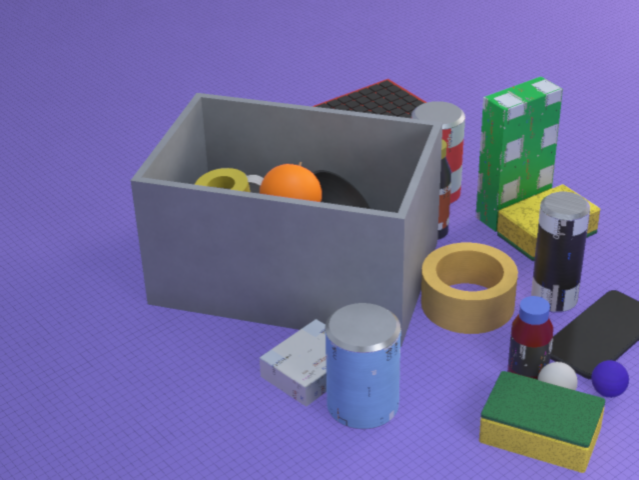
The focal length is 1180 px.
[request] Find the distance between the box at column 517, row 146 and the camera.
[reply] 140 cm
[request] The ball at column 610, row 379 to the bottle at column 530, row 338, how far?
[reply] 9 cm
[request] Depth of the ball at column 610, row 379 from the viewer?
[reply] 119 cm
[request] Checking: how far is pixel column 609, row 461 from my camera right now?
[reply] 115 cm
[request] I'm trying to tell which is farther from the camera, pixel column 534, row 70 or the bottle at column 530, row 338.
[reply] pixel column 534, row 70
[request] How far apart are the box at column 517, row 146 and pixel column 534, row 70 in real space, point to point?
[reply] 44 cm
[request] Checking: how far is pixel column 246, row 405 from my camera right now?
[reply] 122 cm
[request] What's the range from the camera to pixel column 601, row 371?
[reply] 120 cm
